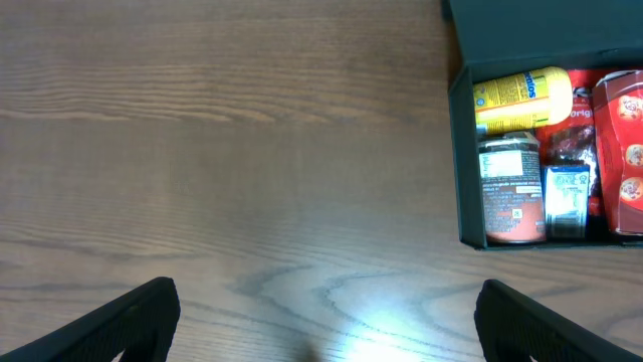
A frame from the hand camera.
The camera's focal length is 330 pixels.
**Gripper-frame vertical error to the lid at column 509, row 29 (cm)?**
It's 6.6 centimeters up in the gripper's frame.

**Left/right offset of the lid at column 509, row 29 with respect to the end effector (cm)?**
From here, 18.6 centimeters right.

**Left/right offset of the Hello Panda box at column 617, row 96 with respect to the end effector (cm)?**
From here, 26.5 centimeters right.

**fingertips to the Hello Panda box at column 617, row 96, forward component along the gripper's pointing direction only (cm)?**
About 22.4 centimeters along the axis.

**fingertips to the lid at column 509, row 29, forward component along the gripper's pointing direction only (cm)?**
I'd say 28.5 centimeters.

